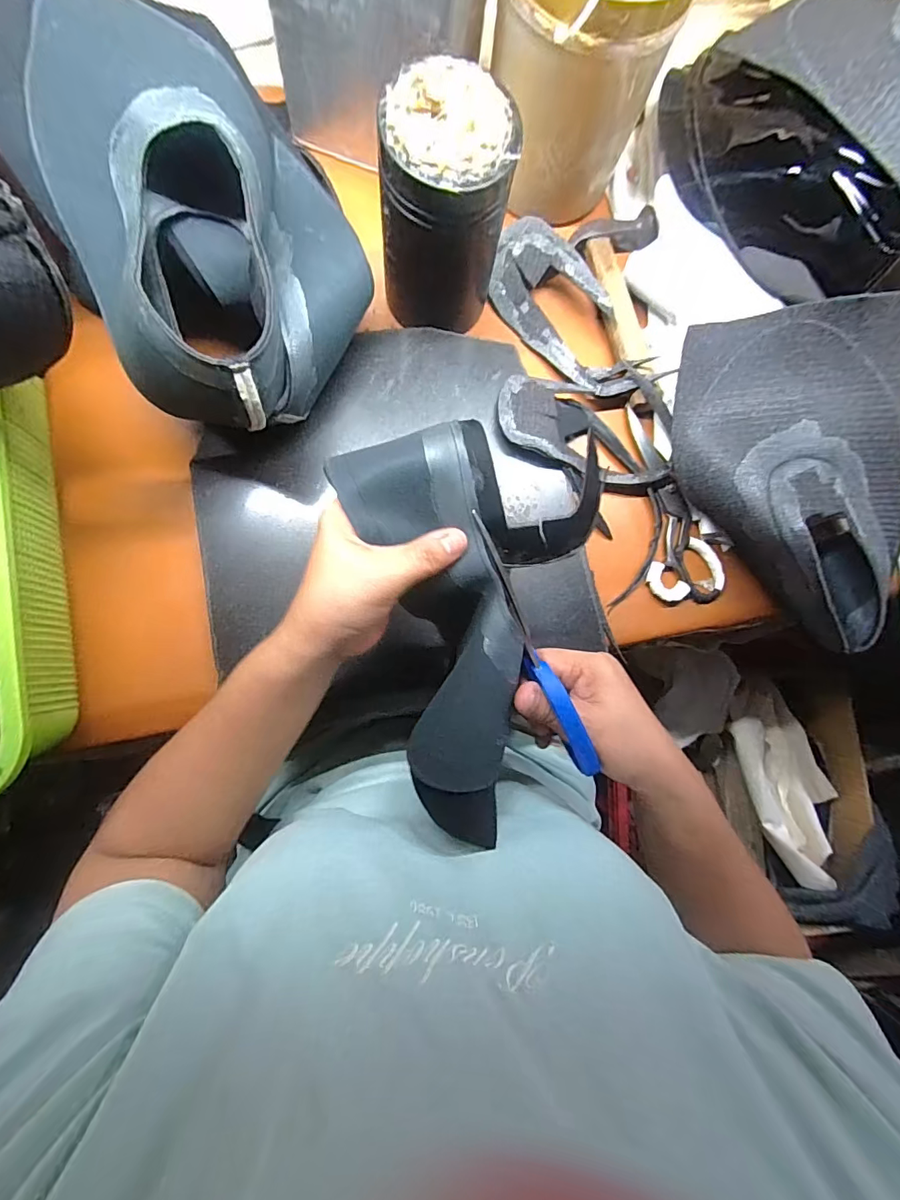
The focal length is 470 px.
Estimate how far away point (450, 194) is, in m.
0.31
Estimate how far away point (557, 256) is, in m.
0.42
